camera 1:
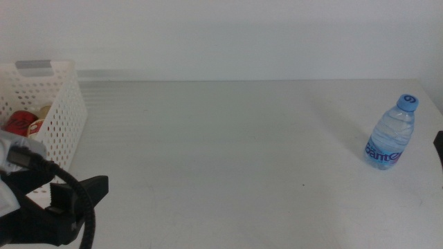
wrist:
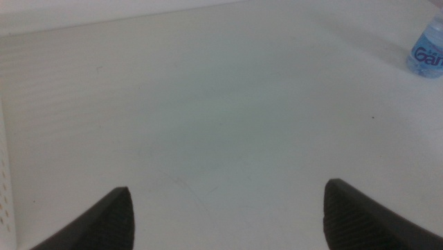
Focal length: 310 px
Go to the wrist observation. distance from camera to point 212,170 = 39 cm.
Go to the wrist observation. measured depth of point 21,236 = 33 cm.
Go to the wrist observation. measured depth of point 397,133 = 45 cm.
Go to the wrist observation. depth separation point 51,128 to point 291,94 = 7 cm.
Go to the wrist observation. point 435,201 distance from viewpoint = 38 cm.
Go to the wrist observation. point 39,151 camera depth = 39 cm.
